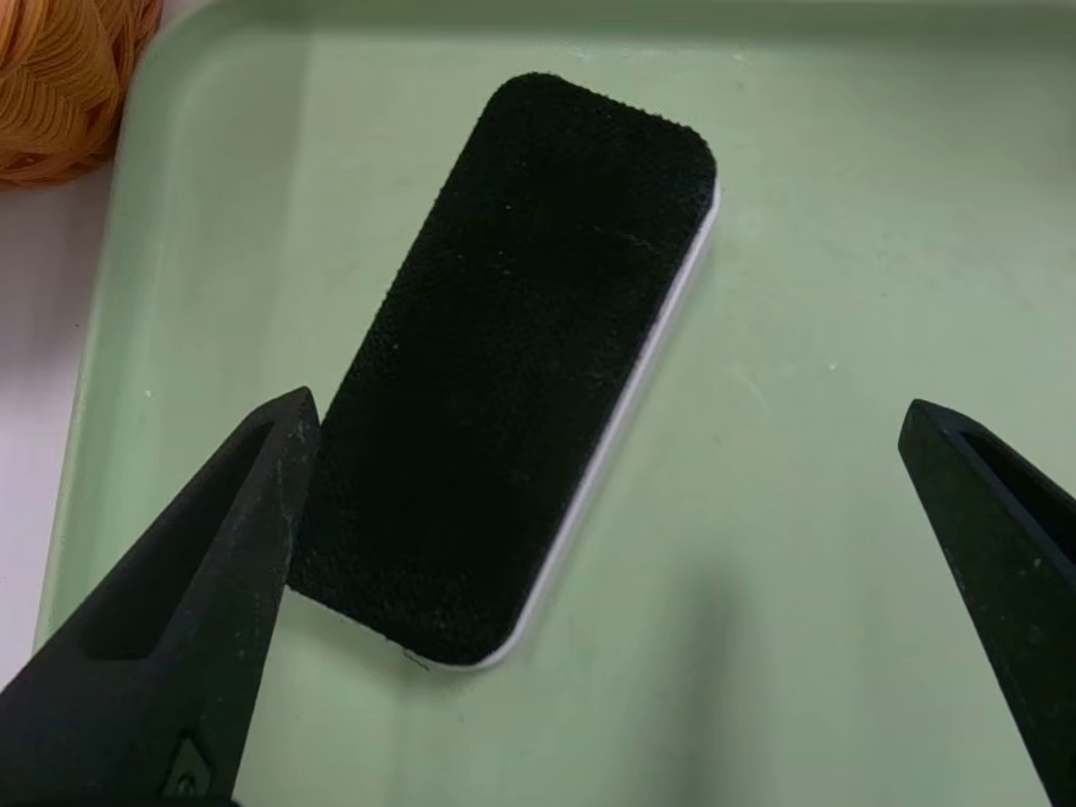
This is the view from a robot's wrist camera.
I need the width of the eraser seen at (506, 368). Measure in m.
Probably around 0.058 metres.
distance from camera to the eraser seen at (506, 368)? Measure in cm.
About 16.8 centimetres.
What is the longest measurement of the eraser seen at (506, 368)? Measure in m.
That's around 0.127 metres.
